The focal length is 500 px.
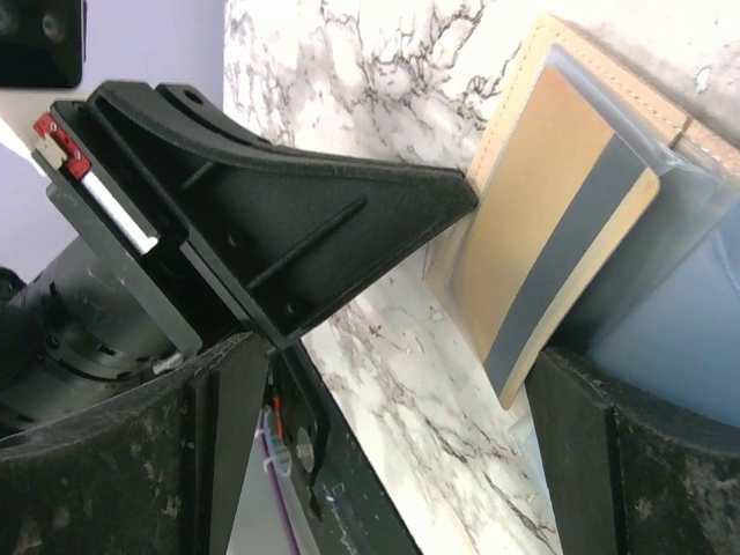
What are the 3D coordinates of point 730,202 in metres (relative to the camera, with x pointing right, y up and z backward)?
(0.069, 0.014, -0.091)

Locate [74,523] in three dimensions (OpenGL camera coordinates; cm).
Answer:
(-3.9, -3.3, -6.9)

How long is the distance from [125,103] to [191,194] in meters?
0.032

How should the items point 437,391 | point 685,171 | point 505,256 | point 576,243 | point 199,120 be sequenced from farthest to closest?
point 437,391 → point 199,120 → point 505,256 → point 576,243 → point 685,171

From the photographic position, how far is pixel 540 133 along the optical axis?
0.439 ft

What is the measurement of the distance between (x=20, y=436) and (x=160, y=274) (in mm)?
89

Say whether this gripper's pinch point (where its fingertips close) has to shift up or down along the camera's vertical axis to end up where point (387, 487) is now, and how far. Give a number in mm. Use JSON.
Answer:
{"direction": "down", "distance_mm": 89}

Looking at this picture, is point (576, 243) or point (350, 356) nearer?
point (576, 243)

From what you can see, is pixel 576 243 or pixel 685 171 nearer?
pixel 685 171

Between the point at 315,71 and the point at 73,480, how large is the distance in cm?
26.7

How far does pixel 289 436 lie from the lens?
1.259ft

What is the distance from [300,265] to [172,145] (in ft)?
0.182

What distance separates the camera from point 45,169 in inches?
6.20

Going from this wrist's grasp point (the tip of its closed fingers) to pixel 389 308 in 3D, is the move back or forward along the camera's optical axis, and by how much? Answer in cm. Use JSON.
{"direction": "forward", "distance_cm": 8.9}

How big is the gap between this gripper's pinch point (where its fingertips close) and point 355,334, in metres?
0.129

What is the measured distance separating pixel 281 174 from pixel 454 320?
8.1cm

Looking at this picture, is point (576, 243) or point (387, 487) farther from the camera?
point (387, 487)

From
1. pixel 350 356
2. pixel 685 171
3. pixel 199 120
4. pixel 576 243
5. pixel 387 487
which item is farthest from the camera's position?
pixel 350 356

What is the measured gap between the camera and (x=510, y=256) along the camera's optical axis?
0.146 meters

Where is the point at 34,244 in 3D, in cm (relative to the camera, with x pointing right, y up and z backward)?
(-36.0, 3.5, -56.5)

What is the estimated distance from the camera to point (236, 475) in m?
0.127

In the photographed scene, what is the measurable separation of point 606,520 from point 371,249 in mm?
108

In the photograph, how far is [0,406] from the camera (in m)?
0.207

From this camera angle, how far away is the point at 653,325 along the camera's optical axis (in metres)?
0.109

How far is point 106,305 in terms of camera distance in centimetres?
18.0

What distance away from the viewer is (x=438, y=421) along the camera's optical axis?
8.19 inches

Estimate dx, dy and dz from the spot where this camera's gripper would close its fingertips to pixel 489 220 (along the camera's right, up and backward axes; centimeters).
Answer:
(3.1, 3.8, -0.8)
